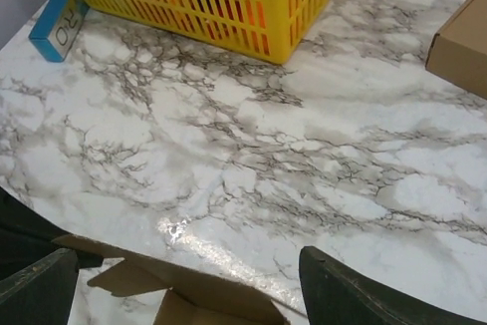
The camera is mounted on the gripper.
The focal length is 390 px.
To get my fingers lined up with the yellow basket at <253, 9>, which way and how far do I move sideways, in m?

0.066 m right

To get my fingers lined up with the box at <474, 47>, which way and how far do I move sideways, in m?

0.281 m right

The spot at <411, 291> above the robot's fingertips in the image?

No

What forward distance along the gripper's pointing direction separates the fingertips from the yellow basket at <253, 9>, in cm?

Around 35.8 cm

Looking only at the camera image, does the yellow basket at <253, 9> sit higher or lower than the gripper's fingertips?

Higher

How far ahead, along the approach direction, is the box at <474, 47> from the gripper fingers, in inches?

Around 11.2 in

